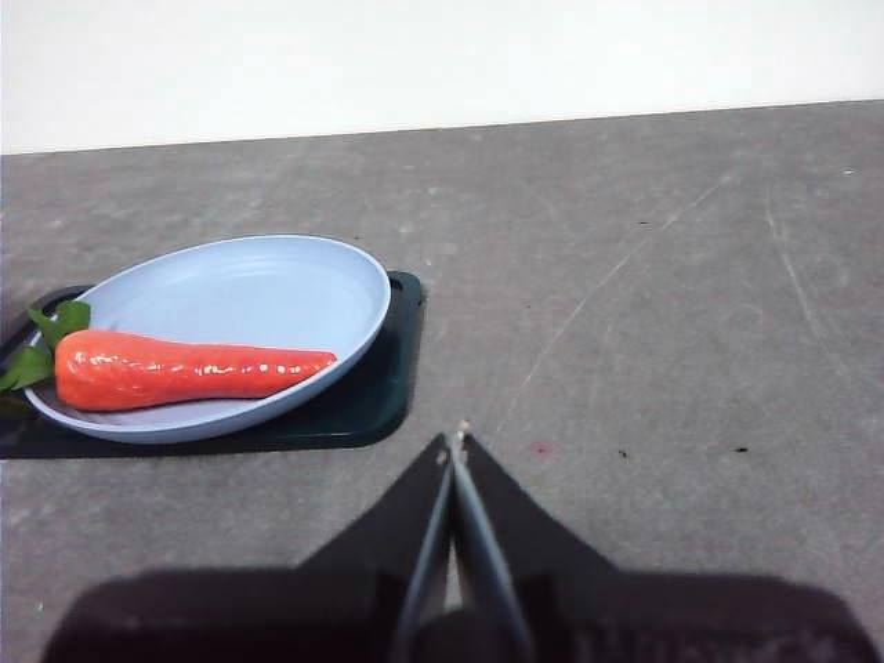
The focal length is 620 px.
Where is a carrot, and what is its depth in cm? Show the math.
Pixel: (108, 369)
Endpoints: (54, 369), (322, 369)
Size in pixels = 322 - 54 = 268 px
Physical size ~ 12.7 cm
Distance from the camera = focal length * physical size / size in pixels = 620 * 12.7 / 268 = 29.4 cm
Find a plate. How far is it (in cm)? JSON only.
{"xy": [278, 290], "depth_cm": 41.1}
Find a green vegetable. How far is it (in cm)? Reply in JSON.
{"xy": [32, 366], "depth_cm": 31.3}
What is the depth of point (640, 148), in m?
0.63
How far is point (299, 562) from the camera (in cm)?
25.1
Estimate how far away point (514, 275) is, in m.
0.43
